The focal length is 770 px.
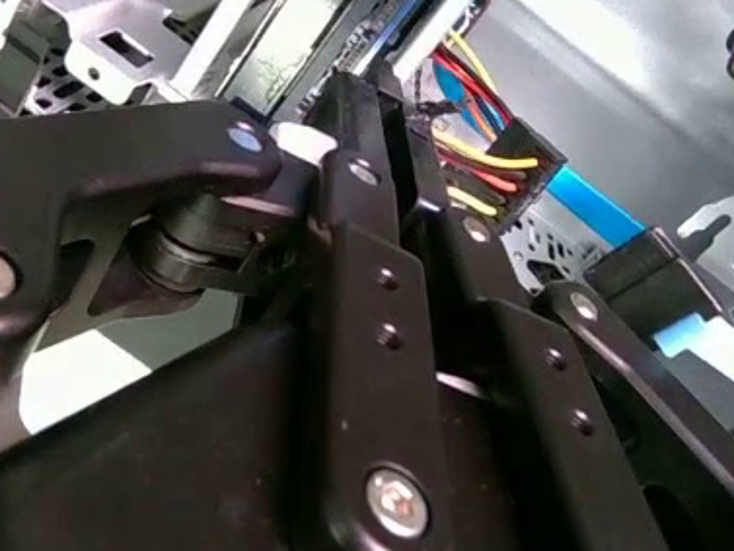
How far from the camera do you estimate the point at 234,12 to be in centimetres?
16.2

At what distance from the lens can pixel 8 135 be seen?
0.086 m

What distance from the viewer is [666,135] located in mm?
312

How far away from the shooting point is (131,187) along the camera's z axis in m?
0.092

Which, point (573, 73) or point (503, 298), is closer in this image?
point (503, 298)

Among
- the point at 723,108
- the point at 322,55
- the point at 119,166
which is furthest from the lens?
the point at 723,108

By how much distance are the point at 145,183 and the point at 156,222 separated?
1.4 cm

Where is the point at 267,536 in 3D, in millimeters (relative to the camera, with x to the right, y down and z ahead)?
(-8, 22, 66)

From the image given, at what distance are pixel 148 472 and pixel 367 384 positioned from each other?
0.023m

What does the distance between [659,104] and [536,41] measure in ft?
0.178

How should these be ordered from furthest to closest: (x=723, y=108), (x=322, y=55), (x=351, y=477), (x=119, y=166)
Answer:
1. (x=723, y=108)
2. (x=322, y=55)
3. (x=119, y=166)
4. (x=351, y=477)

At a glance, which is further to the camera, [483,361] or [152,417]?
[483,361]

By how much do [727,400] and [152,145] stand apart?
204 millimetres

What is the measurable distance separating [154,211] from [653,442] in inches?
2.95

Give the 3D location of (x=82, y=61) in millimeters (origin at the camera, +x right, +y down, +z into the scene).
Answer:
(-65, -49, 170)

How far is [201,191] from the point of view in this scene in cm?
10.4

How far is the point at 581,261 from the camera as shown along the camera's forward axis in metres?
0.330

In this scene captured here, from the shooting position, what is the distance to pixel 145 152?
97 mm

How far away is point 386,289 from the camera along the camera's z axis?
96 mm

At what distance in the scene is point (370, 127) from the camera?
0.138 m

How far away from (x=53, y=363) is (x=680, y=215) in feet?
1.104

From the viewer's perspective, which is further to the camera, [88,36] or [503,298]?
[88,36]

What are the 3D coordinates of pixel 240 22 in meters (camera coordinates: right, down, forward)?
(-0.028, -0.056, 0.165)
